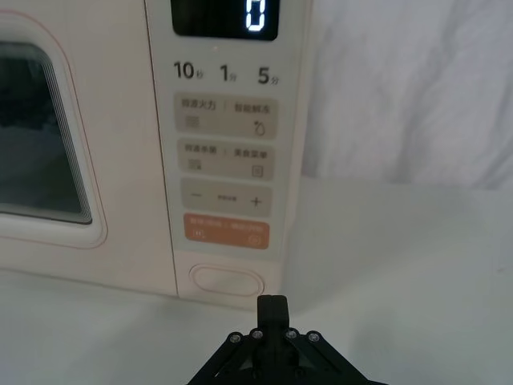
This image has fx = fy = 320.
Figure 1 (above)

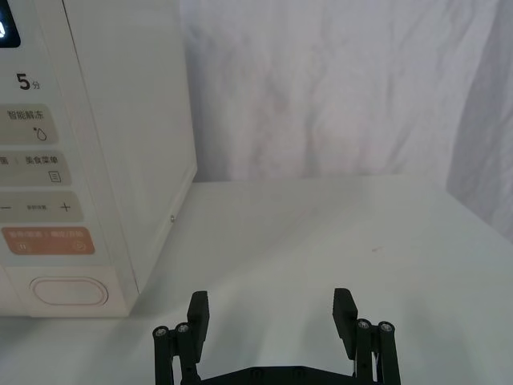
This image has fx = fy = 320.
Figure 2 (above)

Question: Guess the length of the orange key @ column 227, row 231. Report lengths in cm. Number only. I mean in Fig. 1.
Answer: 6.0

